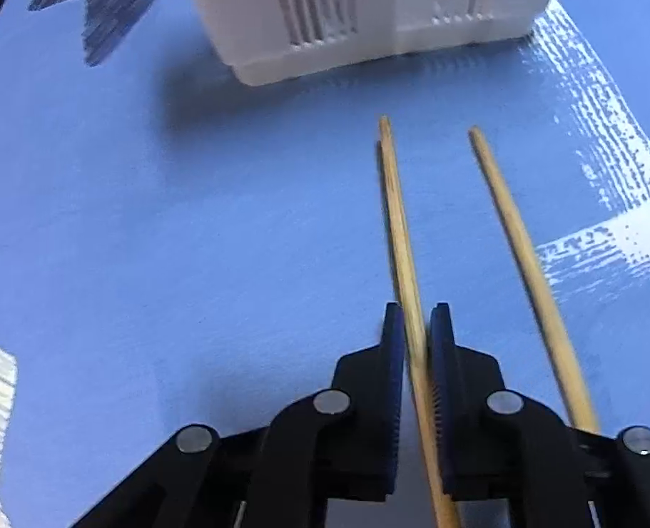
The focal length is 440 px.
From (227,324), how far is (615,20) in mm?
218

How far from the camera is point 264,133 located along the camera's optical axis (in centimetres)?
16.4

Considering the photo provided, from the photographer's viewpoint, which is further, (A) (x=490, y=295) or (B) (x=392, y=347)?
(A) (x=490, y=295)

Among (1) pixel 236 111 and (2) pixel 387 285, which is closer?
(2) pixel 387 285

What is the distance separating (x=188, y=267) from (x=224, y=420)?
55 mm

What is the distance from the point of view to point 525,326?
0.429 ft

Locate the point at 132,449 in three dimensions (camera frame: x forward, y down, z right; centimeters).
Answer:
(14.3, 6.9, -7.4)

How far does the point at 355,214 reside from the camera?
14.9 centimetres

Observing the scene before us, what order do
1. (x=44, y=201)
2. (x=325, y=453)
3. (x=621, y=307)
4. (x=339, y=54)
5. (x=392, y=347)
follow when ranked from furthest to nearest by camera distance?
(x=44, y=201) > (x=339, y=54) > (x=621, y=307) > (x=392, y=347) > (x=325, y=453)

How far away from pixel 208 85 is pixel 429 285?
12.4 cm

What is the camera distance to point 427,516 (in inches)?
4.79

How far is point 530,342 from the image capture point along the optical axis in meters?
0.129

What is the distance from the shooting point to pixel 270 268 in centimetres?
15.0

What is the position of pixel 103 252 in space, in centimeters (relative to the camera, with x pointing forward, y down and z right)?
(16.3, -0.2, -9.1)

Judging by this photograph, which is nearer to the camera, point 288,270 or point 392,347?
point 392,347

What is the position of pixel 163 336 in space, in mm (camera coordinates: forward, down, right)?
(151, 27, -59)

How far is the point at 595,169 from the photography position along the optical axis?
0.453 ft

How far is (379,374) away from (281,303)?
0.060 m

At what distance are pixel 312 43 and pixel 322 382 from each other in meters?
0.118

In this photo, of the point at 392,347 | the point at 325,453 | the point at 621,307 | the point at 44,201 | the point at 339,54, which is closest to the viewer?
the point at 325,453

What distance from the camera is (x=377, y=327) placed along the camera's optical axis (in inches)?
5.49

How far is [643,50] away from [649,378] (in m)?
0.150

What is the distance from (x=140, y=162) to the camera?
0.560ft
